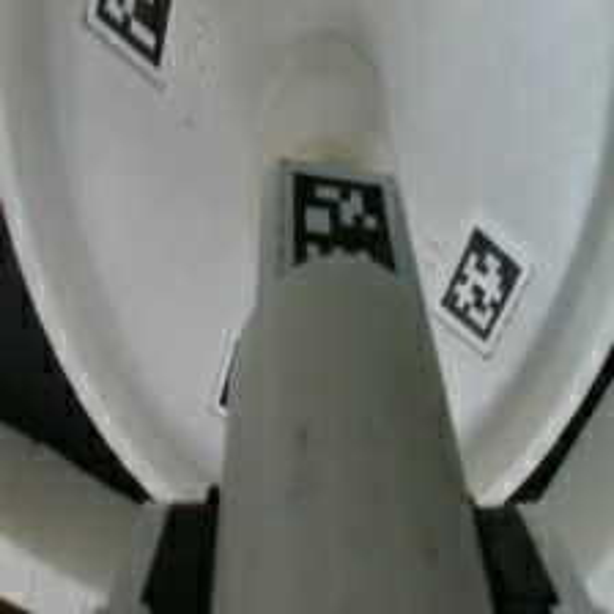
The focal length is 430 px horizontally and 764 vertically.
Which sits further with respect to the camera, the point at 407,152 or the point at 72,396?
the point at 72,396

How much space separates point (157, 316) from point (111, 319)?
0.055ft

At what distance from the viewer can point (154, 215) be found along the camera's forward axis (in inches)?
5.94

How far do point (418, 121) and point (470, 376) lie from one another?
6.2cm

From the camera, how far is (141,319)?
16.3 cm

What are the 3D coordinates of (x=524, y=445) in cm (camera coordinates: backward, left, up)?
(-16.3, -8.0, -3.0)

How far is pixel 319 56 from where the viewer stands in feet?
0.41

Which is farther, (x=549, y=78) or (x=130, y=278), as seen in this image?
(x=130, y=278)

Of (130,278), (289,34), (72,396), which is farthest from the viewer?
(72,396)

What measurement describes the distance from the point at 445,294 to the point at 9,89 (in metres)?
0.15

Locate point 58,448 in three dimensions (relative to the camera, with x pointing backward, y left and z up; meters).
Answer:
(-0.189, 0.110, -0.036)

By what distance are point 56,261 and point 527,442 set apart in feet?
0.57

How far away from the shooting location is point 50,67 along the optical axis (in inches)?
5.40

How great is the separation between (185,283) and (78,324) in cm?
3.8

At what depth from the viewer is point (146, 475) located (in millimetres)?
171

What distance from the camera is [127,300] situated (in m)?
0.16

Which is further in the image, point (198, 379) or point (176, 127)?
point (198, 379)

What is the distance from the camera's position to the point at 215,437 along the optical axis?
0.18 metres

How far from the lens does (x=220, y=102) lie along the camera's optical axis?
138 mm

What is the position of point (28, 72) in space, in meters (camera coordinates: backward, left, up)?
(-0.138, 0.090, 0.041)

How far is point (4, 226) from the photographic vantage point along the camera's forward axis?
0.521 feet

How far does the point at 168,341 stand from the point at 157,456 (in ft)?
0.09

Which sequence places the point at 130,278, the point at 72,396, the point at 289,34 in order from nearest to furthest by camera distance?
the point at 289,34 < the point at 130,278 < the point at 72,396
